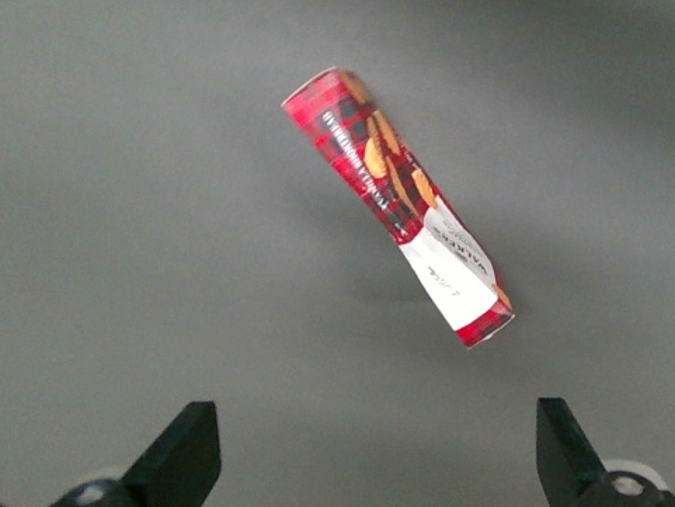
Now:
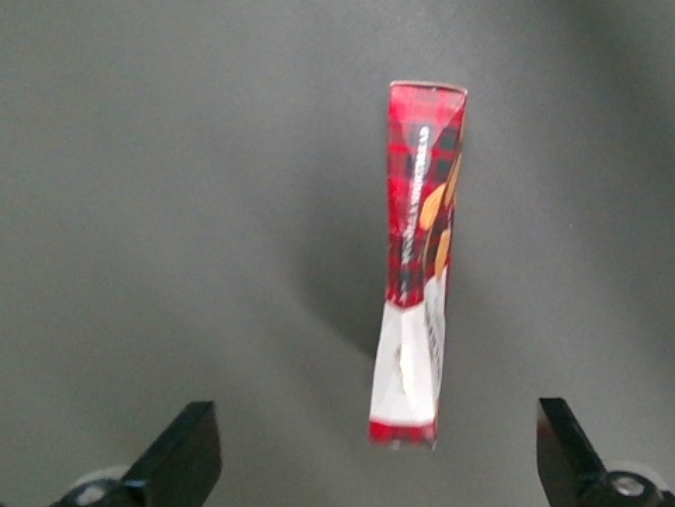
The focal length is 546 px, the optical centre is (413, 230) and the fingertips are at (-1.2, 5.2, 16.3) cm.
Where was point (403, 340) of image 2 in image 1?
[427, 258]
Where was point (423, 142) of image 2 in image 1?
[332, 123]
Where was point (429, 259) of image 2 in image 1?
[413, 198]
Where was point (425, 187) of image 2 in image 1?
[358, 150]
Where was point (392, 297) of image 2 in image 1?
[398, 239]
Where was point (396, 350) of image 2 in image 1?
[428, 269]
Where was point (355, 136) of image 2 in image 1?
[308, 162]
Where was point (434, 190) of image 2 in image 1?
[365, 147]
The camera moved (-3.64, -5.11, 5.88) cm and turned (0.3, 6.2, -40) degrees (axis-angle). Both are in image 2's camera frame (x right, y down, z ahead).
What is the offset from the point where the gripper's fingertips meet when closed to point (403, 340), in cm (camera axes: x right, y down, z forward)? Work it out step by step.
In image 1: (427, 258)
Lens distortion: small
With the camera's turn undone = (427, 258) rotated by (-0.3, -6.2, 40) degrees = (350, 243)
Parallax in y = 243 − 340 = -97 px
Pixels from centre = 243 − 230 = 13 px
Depth = (focal length × move down − pixels from centre × move ahead) ÷ parallax = (546 × (-5.11) − 13 × 5.88) ÷ (-97) = (-2790.06 − 76.44) ÷ (-97) = -2866.5 ÷ (-97) = 29.6 cm
Right of the camera = (x − centre x) × depth ÷ focal length = (403 − 413) × 29.6 ÷ 546 = -0.5 cm
Down from the camera = (y − centre y) × depth ÷ focal length = (340 − 230) × 29.6 ÷ 546 = 6.0 cm
From the fingertips = (right, down, depth) − fingertips = (-0.5, 6.0, 29.6) − (-1.2, 5.2, 16.3) = (0.7, 0.8, 13.3) cm
Between the fingers? no
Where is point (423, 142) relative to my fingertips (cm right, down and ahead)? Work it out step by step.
In image 1: (332, 123)
Lens distortion: small
With the camera's turn undone = (332, 123) rotated by (-0.3, -6.2, 40) degrees = (364, 77)
Parallax in y = 77 − 142 = -65 px
Pixels from centre = 77 − 230 = -153 px
Depth = (focal length × move down − pixels from centre × move ahead) ÷ parallax = (546 × (-5.11) − (-153) × 5.88) ÷ (-65) = (-2790.06 − (-899.64)) ÷ (-65) = -1890.42 ÷ (-65) = 29.1 cm
Right of the camera = (x − centre x) × depth ÷ focal length = (423 − 413) × 29.1 ÷ 546 = 0.5 cm
Down from the camera = (y − centre y) × depth ÷ focal length = (142 − 230) × 29.1 ÷ 546 = -4.7 cm
From the fingertips = (right, down, depth) − fingertips = (0.5, -4.7, 29.1) − (-1.2, 5.2, 16.3) = (1.7, -9.9, 12.8) cm
Between the fingers? no
